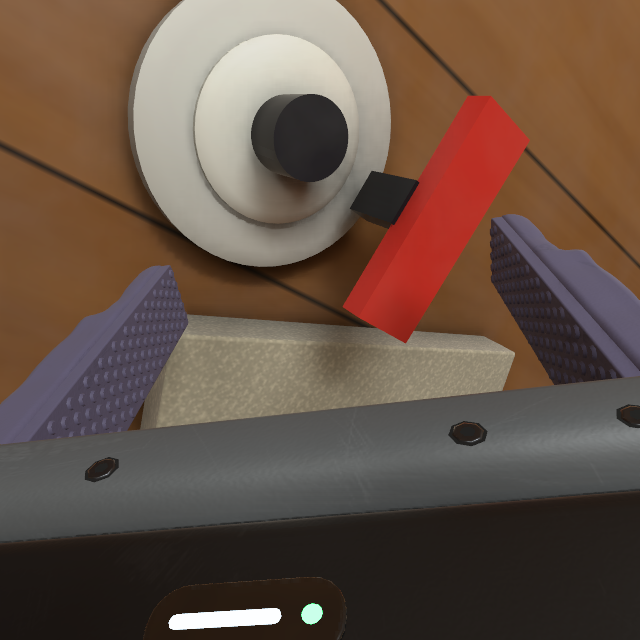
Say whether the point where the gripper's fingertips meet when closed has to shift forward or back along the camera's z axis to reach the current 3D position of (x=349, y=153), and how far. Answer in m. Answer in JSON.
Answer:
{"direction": "forward", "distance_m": 0.052}

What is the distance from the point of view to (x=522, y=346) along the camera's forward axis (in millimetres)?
383

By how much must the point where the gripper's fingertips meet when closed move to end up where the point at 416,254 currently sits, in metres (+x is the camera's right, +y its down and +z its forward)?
(0.036, -0.010, 0.029)

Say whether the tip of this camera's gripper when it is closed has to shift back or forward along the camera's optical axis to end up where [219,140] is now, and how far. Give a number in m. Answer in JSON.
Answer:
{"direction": "forward", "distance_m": 0.024}

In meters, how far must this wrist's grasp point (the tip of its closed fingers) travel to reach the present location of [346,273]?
0.106

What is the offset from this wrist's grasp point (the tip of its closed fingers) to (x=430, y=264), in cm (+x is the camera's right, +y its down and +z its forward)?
(4.3, -0.7, 3.4)

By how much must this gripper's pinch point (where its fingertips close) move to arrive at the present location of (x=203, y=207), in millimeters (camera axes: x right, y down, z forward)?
(-53, -31, 37)

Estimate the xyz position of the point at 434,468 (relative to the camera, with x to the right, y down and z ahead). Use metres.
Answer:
(0.014, 0.018, 0.063)

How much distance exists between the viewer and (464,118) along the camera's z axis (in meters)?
0.210

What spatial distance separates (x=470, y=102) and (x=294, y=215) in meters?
0.086

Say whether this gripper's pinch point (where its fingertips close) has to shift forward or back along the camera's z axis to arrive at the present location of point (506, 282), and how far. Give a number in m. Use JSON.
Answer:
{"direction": "back", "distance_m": 0.022}

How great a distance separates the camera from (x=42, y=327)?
227mm

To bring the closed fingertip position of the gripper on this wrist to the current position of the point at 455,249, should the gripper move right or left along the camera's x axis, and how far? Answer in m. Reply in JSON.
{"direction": "right", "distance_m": 0.054}

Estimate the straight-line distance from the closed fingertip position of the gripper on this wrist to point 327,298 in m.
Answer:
0.105

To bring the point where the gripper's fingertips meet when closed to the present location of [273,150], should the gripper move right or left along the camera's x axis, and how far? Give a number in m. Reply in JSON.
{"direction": "left", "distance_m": 0.021}

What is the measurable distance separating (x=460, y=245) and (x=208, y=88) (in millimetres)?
120

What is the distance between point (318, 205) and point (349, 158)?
25 mm

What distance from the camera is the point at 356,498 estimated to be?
0.061 metres

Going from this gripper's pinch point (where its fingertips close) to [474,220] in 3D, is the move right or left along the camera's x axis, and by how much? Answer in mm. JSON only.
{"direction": "right", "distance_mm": 62}

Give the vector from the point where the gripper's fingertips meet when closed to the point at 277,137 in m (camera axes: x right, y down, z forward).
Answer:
(-0.019, -0.051, 0.010)
